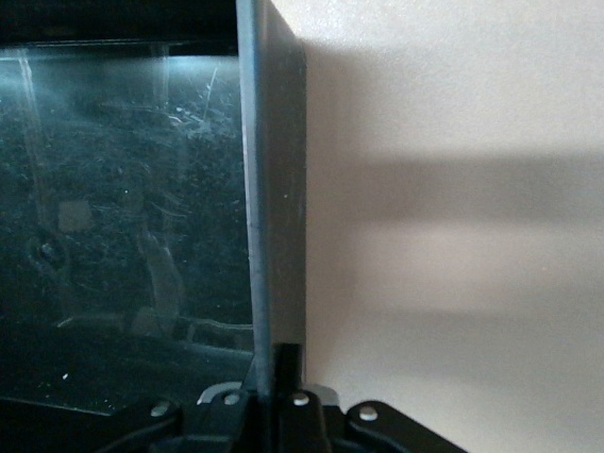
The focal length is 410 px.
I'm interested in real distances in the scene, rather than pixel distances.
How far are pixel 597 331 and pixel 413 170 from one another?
114 mm

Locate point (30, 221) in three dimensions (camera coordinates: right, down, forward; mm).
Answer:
(-151, -3, 229)

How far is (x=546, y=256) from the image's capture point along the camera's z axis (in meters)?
0.183

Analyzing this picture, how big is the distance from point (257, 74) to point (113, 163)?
0.141 metres

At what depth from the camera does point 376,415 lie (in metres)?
0.108

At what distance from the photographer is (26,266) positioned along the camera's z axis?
23.9cm

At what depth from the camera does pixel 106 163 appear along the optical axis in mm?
208

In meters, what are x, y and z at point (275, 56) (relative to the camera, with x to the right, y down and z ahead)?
(-0.007, -0.046, 0.110)

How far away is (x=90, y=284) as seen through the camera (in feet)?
0.758

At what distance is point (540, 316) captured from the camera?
0.192 m

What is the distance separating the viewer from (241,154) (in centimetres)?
19.3

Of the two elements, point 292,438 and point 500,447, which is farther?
point 500,447

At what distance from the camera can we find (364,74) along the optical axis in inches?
7.04

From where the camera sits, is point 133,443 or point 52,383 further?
point 52,383

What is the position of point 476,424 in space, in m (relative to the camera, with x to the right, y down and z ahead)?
(0.090, 0.102, 0.209)

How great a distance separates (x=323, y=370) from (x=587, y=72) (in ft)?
0.604

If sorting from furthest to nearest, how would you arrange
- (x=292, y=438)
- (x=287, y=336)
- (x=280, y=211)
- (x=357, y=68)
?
(x=357, y=68), (x=287, y=336), (x=280, y=211), (x=292, y=438)

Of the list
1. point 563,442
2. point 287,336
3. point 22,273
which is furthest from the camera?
point 22,273

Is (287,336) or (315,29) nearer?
(287,336)

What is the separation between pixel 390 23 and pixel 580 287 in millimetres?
144

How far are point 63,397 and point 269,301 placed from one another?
8.20 inches

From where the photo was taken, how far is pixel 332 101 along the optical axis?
186 millimetres
